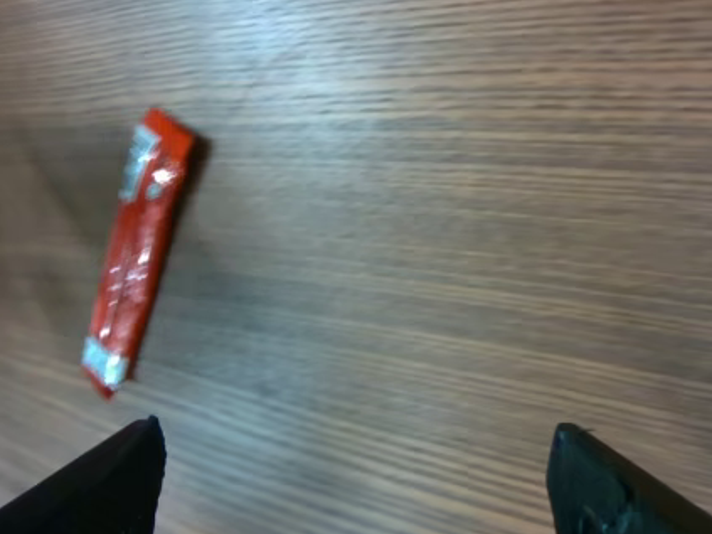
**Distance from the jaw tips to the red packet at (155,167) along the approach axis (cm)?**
16.0 centimetres

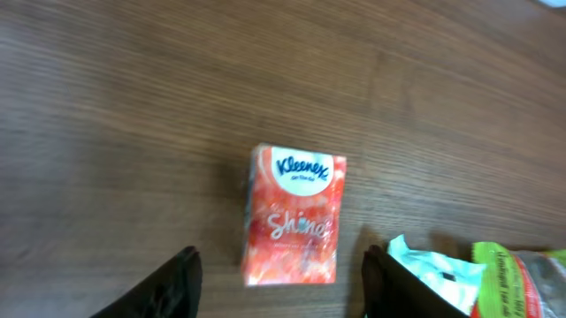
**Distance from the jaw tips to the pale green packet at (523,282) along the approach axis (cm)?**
7.4 centimetres

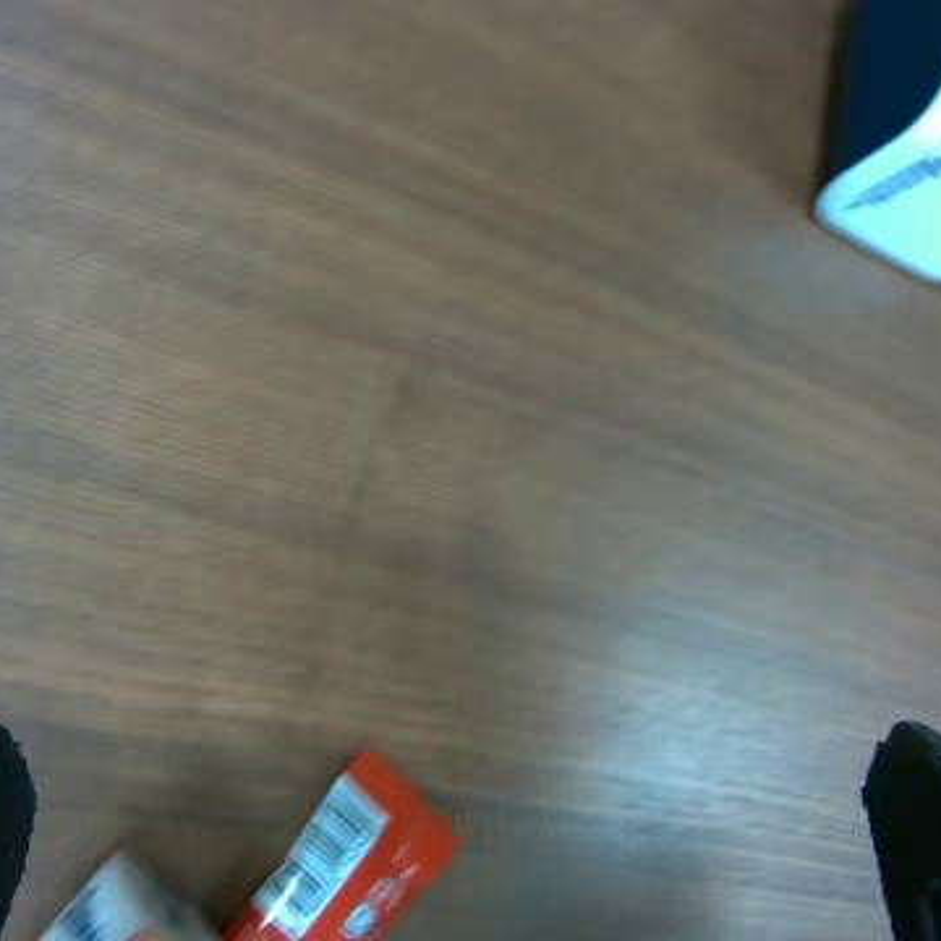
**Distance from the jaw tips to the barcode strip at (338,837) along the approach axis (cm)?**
6.7 centimetres

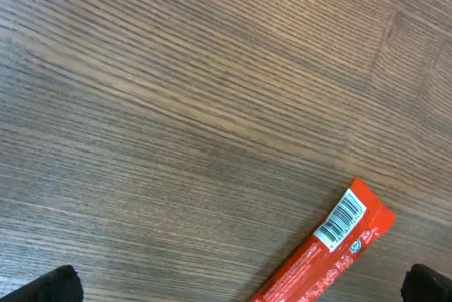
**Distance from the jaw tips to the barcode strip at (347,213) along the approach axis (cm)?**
7.8 centimetres

